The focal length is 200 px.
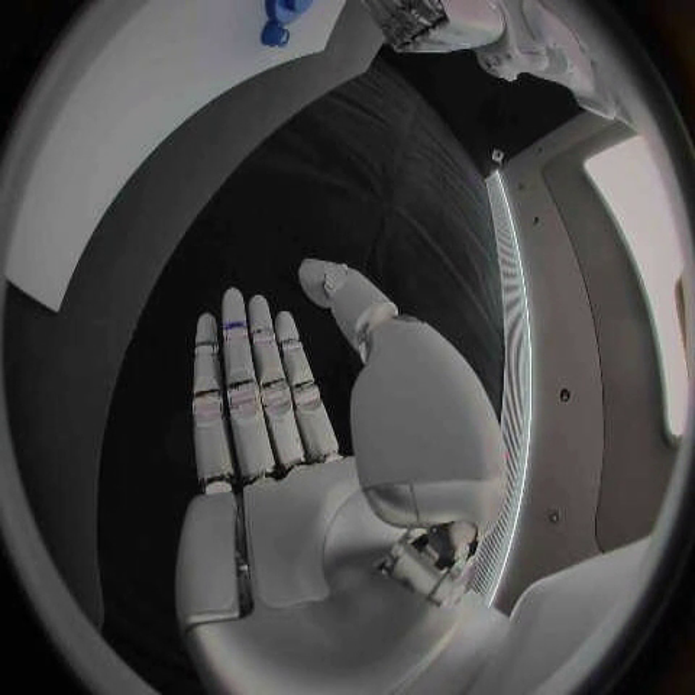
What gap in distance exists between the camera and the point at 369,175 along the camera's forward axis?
83.5 cm

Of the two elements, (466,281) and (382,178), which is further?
(466,281)

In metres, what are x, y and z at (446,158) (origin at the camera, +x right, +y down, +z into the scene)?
(1.041, -1.490, 1.431)

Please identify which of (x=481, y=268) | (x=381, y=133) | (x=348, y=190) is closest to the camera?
(x=348, y=190)

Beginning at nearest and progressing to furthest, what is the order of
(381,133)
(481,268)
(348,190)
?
(348,190)
(381,133)
(481,268)

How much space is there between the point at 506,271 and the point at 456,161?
43.78 inches

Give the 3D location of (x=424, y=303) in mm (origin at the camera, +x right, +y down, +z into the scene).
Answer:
(406, -167, 893)

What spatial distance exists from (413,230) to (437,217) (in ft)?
1.159

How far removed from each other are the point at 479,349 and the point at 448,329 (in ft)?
1.298

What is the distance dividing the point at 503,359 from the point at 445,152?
170.6 centimetres

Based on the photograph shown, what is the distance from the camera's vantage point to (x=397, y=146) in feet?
3.358

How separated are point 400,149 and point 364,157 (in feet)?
1.424

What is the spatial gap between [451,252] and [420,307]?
0.533 meters

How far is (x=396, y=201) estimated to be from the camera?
902 millimetres

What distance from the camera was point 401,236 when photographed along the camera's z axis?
0.883 metres

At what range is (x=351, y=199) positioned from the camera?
0.744 m

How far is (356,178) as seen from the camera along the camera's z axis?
0.785 m

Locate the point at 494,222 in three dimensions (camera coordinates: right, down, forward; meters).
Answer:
(1.933, -1.256, 1.836)

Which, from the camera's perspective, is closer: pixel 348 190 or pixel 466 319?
pixel 348 190

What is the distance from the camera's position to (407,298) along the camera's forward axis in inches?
33.01

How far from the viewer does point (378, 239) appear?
798 mm

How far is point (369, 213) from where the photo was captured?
794 mm
